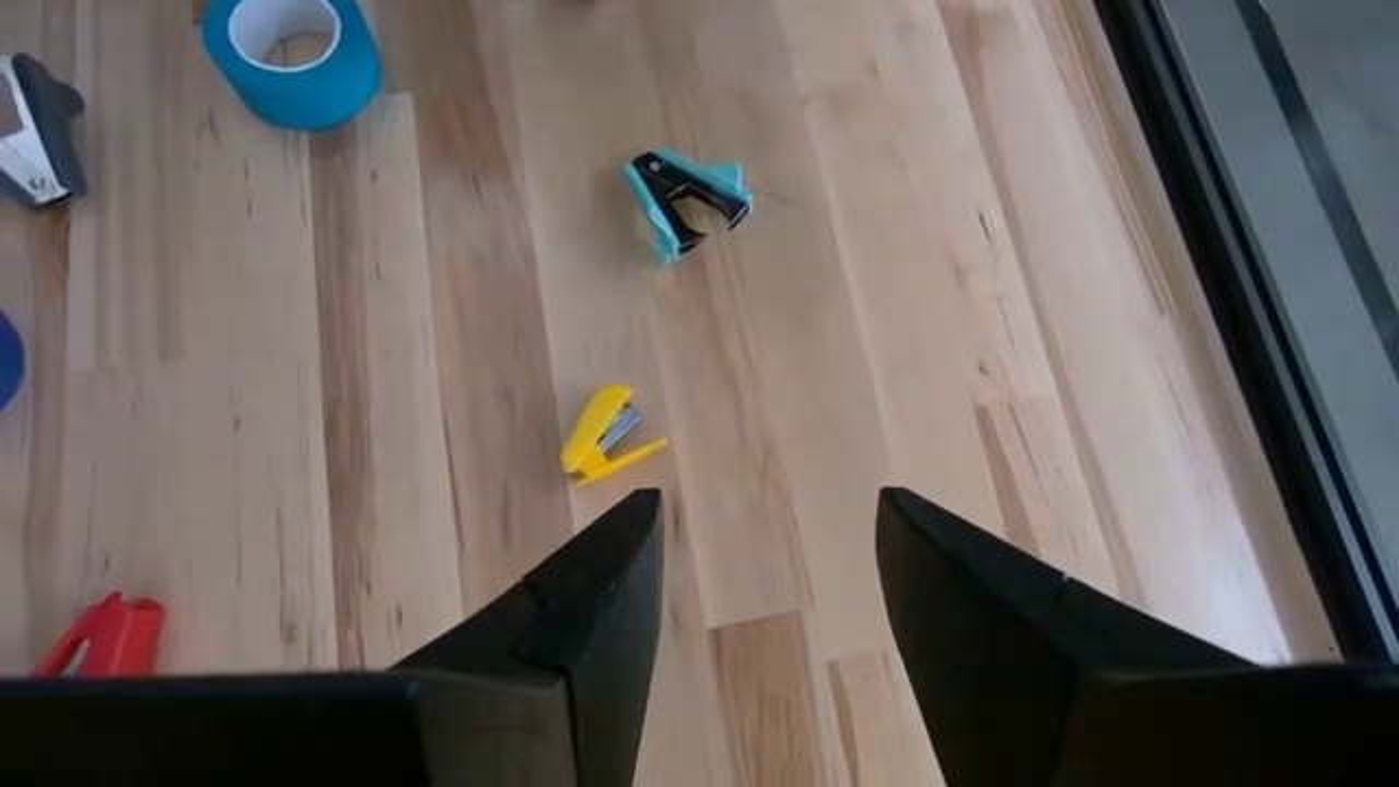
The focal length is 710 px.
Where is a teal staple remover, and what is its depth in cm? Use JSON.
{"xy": [667, 178], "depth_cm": 30.7}
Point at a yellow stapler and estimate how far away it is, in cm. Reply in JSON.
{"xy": [608, 418], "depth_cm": 27.2}
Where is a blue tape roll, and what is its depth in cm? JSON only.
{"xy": [309, 97], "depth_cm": 28.8}
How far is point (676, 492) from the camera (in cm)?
28.6
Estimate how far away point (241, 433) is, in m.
0.267
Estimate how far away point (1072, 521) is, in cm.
30.8
